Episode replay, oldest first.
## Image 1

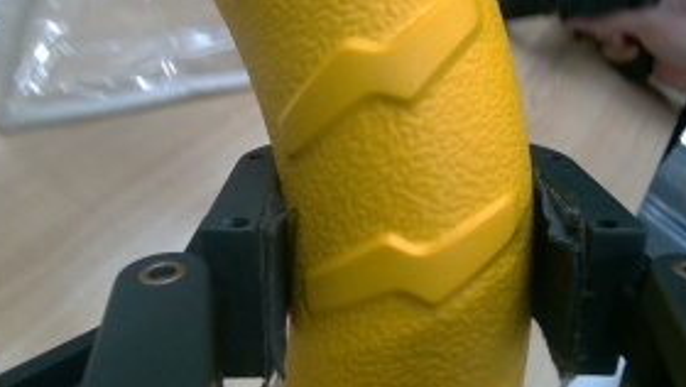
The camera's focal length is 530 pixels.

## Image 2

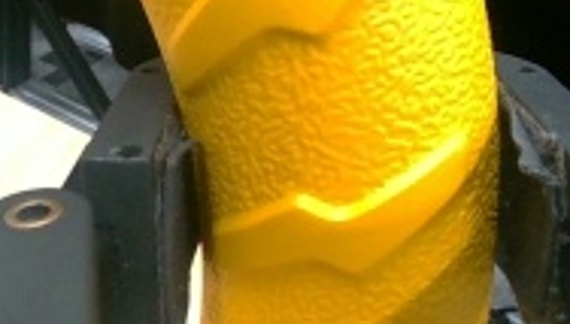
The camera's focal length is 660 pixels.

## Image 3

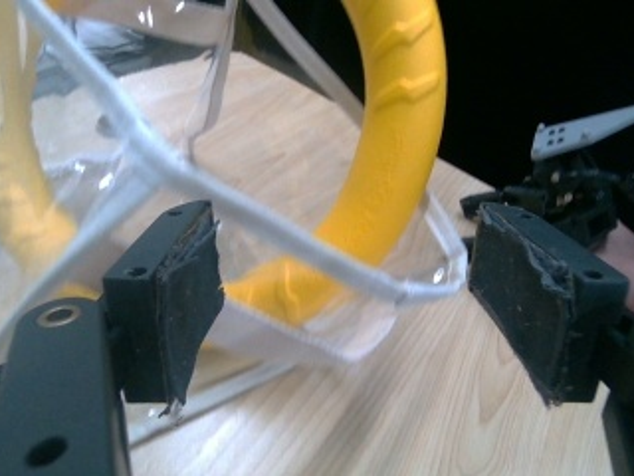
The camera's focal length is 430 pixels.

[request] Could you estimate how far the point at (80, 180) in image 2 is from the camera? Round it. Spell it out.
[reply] eight centimetres
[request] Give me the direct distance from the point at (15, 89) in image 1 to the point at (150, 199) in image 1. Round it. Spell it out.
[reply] nine centimetres
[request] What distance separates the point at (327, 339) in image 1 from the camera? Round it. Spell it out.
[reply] eight centimetres
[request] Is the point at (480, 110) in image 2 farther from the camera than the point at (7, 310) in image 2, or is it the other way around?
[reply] the point at (480, 110) in image 2
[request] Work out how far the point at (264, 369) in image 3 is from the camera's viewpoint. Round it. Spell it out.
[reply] twenty-eight centimetres
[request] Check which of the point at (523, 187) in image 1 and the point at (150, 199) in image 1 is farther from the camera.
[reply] the point at (150, 199) in image 1
